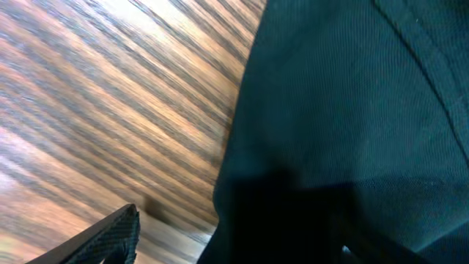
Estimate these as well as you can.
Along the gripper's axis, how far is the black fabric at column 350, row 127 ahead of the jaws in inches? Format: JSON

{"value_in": 0.8}

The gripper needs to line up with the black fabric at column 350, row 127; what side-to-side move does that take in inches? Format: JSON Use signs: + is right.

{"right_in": 2.0}

